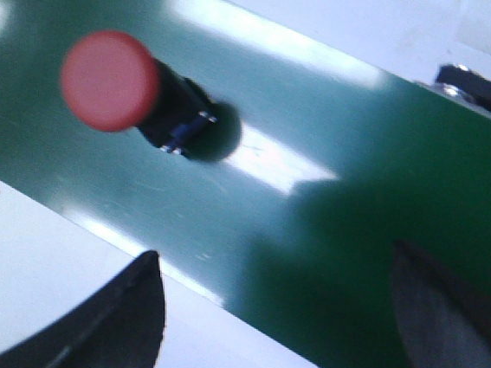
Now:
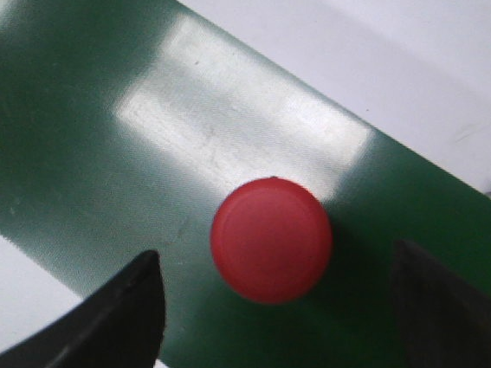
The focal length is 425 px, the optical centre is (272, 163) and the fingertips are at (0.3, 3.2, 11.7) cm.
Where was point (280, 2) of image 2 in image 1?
out of view
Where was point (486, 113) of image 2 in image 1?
[428, 16]
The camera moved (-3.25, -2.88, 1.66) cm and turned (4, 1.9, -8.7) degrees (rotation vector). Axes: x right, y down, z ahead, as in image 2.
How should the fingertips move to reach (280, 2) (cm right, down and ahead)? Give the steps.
Same point in image 1: out of view, so can't triangulate
Estimated depth ≈ 29.8 cm
Right of the camera = (x - centre x) * depth / focal length = (280 - 272) * 29.8 / 425 = 0.6 cm
Down from the camera = (y - centre y) * depth / focal length = (2 - 163) * 29.8 / 425 = -11.3 cm
From the fingertips = (right, down, depth) - fingertips = (0.6, -11.3, 29.8) - (0.3, 3.2, 11.7) = (0.3, -14.5, 18.1) cm
If I closed now, would that point be between the fingertips? no
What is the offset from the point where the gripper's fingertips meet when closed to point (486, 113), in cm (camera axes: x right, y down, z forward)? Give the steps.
Same point in image 1: (428, 16)
Lens distortion: small
With the camera's turn undone = (428, 16) rotated by (-4, -1.9, 8.7) degrees = (427, 73)
Parallax in x = 427 - 486 = -59 px
Pixels from centre = 427 - 272 = 155 px
Depth = (focal length * move right - pixels from centre * move ahead) / parallax = (425 * (-3.25) - 155 * 1.66) / (-59) = (-1381.25 - 257.3) / (-59) = -1638.55 / (-59) = 27.8 cm
Right of the camera ≈ 13.8 cm
Down from the camera ≈ -3.2 cm
From the fingertips = (right, down, depth) - fingertips = (13.8, -3.2, 27.8) - (0.3, 3.2, 11.7) = (13.5, -6.4, 16.1) cm
If I closed now, would that point be between the fingertips? no
